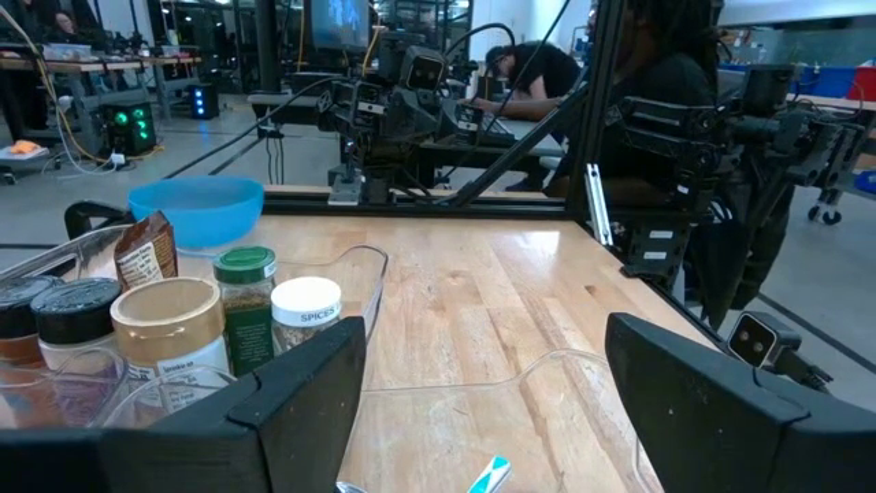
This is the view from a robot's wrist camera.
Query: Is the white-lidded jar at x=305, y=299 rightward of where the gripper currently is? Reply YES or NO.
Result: NO
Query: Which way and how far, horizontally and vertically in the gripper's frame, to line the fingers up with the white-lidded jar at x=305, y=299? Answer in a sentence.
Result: Aligning the claw with the white-lidded jar at x=305, y=299 in the end effector's frame takes 9.7 cm to the left and 6.9 cm down.
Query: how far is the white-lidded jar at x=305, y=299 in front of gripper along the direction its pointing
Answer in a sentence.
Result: Ignoring sideways offset, the white-lidded jar at x=305, y=299 is ahead of the fingertips along the gripper's pointing direction by 15.8 cm.
